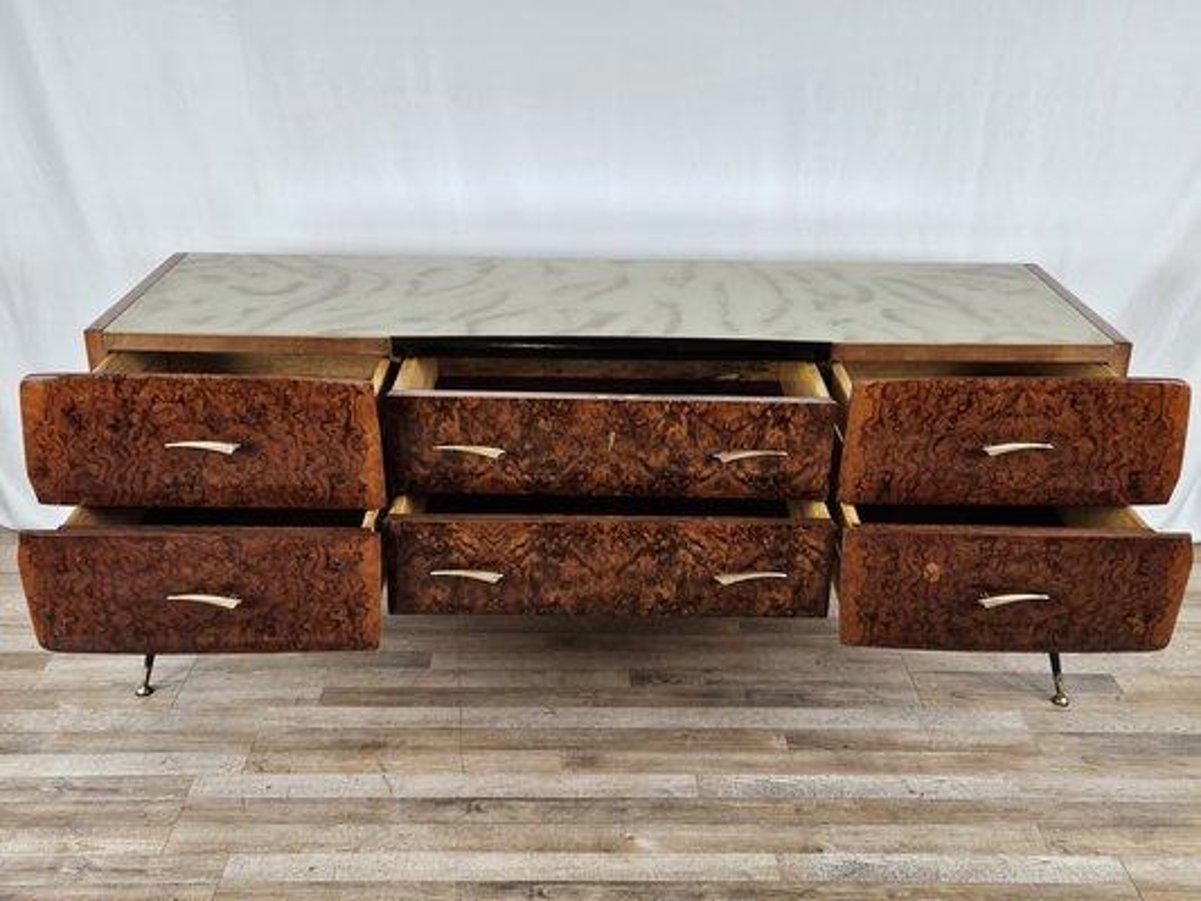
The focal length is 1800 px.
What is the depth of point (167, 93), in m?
3.517
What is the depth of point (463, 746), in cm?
324.9
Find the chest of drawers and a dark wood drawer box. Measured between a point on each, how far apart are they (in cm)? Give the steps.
Chest of drawers: at (598, 453), depth ≈ 301.1 cm
Dark wood drawer box: at (611, 426), depth ≈ 298.7 cm
Gap across the image ≈ 5.0 cm
Depth gap = 301.1 − 298.7 = 2.4 cm
Straight-line distance = √(gap across the image² + depth gap²) = √(5.0² + 2.4²) = 5.5 cm
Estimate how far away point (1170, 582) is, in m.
3.020
